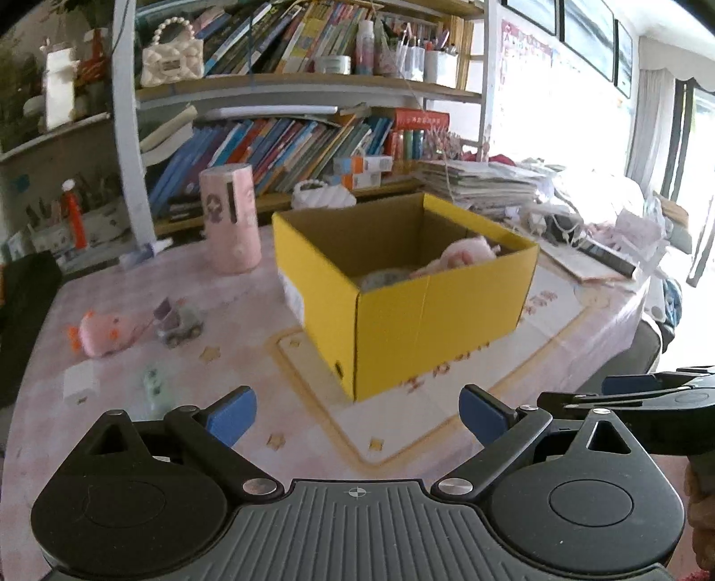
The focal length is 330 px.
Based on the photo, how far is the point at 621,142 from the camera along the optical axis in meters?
1.99

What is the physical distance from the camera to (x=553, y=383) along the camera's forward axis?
321 mm

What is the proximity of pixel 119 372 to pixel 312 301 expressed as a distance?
24.0 cm

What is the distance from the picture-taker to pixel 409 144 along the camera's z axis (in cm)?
85.4

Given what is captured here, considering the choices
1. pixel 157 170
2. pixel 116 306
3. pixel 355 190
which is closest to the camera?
pixel 116 306

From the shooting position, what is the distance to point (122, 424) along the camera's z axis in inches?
2.86

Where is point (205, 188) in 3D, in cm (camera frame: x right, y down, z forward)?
(-21.9, -17.2, 41.8)

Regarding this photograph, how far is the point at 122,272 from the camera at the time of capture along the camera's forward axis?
49.6 centimetres

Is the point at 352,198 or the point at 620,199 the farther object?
the point at 620,199

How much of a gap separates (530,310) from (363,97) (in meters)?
0.76

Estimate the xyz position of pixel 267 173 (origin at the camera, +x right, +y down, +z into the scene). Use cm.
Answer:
(-20.9, -30.8, 69.5)

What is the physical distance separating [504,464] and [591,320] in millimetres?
468

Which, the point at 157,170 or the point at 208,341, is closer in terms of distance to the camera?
the point at 208,341

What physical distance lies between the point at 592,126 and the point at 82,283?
2.70 metres

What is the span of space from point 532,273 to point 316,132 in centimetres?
59.9

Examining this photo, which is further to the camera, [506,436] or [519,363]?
[519,363]

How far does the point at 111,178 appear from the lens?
0.60 m

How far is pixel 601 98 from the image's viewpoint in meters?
1.56

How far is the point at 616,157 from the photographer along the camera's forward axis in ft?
6.67

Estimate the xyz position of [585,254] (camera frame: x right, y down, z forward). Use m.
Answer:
(0.486, -0.118, 0.593)

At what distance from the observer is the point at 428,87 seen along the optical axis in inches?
27.96

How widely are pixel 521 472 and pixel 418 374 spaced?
10.48 inches

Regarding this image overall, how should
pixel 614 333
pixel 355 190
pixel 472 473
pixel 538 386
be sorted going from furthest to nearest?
pixel 355 190 → pixel 614 333 → pixel 538 386 → pixel 472 473
